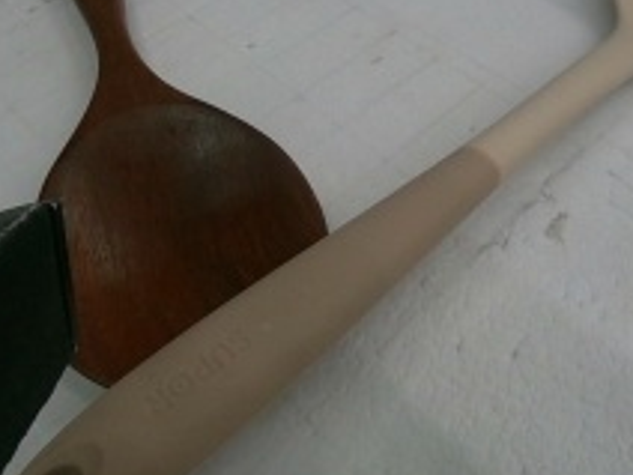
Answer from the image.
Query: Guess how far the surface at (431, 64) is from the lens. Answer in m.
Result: 0.219
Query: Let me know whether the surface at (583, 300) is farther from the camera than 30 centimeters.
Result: no
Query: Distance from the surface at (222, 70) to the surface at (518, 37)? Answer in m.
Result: 0.105
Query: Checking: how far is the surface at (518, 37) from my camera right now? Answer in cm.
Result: 22.7
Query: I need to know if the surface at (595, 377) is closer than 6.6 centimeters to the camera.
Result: no
